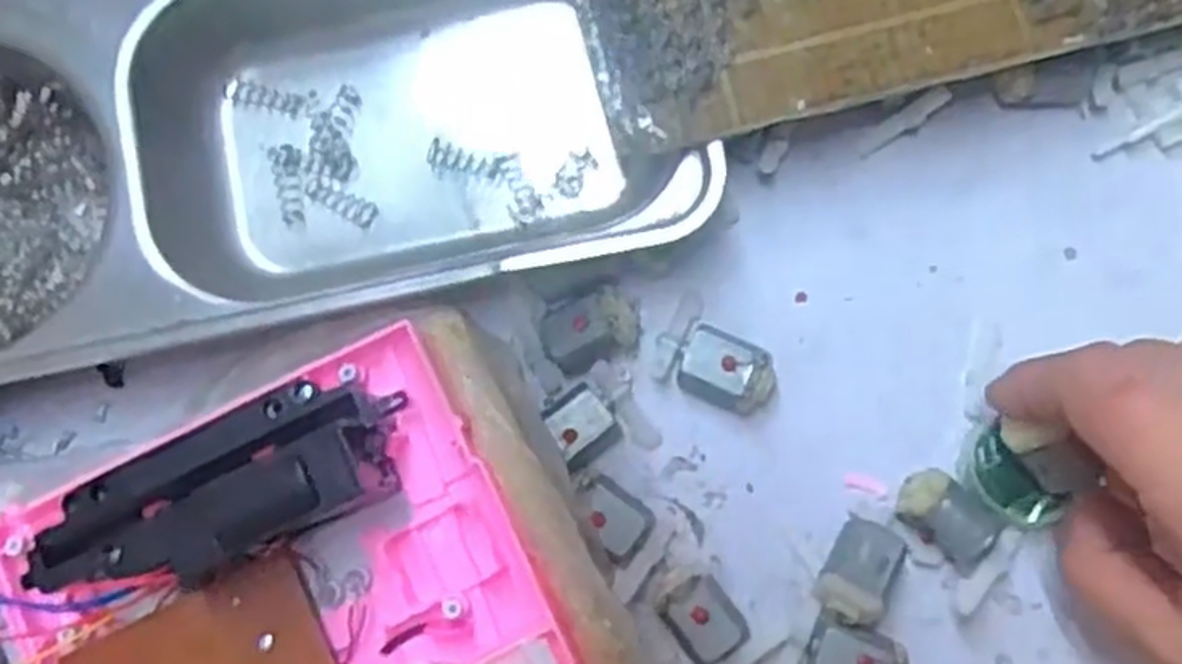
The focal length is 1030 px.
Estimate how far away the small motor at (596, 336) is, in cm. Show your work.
Edges: (545, 352), (637, 305)
True span ~ 3.1 cm
Span in the image = sqrt((637 - 545)**2 + (352 - 305)**2) = 103 px
Distance = focal length * true span / span in the image = 1030 * 3.1 / 103 = 31.0 cm
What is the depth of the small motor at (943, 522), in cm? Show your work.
Edges: (905, 478), (988, 552)
True span ~ 3.2 cm
Span in the image = sqrt((988 - 905)**2 + (552 - 478)**2) = 111 px
Distance = focal length * true span / span in the image = 1030 * 3.2 / 111 = 29.7 cm
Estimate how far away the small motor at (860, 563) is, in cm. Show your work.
Edges: (876, 523), (840, 622)
True span ~ 3.1 cm
Span in the image = sqrt((876 - 840)**2 + (622 - 523)**2) = 105 px
Distance = focal length * true span / span in the image = 1030 * 3.1 / 105 = 30.4 cm
